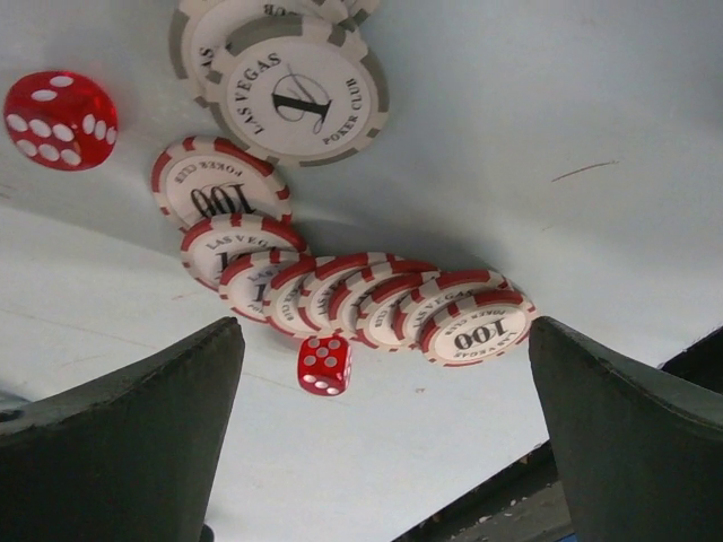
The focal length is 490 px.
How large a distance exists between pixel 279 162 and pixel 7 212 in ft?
0.326

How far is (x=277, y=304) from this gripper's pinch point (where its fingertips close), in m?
0.035

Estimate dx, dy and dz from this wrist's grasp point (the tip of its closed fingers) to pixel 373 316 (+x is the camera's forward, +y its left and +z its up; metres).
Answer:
(0.002, 0.003, 0.004)

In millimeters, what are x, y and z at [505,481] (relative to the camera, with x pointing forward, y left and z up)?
(273, -83, -121)

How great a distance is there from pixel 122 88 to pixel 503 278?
0.376ft

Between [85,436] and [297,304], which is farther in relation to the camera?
[297,304]

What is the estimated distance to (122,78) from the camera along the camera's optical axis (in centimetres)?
12.1

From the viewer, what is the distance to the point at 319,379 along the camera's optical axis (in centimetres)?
17.7

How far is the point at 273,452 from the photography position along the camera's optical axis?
272 mm

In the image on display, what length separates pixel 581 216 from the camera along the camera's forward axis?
0.131 meters

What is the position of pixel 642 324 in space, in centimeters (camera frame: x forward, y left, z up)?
(15.9, -9.5, -1.8)

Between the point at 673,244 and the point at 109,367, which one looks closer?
the point at 673,244

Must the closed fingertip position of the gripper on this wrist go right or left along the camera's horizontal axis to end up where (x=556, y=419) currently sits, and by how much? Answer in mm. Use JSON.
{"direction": "right", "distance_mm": 44}

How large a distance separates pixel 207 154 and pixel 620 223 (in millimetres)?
114

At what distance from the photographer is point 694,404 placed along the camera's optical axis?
0.077 m

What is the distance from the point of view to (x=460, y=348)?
16.4 cm

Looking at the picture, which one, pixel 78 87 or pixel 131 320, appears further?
pixel 131 320

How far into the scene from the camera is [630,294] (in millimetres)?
150

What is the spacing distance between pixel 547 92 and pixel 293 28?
58 mm

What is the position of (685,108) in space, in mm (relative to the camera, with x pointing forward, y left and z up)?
(106, -74, 37)

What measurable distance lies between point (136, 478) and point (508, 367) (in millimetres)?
138

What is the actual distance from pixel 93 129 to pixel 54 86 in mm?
12

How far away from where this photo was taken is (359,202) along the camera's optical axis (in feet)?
0.454

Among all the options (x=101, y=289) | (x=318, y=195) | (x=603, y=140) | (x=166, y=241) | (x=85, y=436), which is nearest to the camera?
(x=85, y=436)

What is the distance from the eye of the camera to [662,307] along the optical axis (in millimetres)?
152

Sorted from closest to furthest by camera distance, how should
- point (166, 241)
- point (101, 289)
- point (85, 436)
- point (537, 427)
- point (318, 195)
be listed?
point (85, 436)
point (318, 195)
point (166, 241)
point (101, 289)
point (537, 427)

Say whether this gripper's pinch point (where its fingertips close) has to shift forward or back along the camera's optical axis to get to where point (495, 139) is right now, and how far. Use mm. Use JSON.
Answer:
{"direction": "back", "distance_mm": 31}
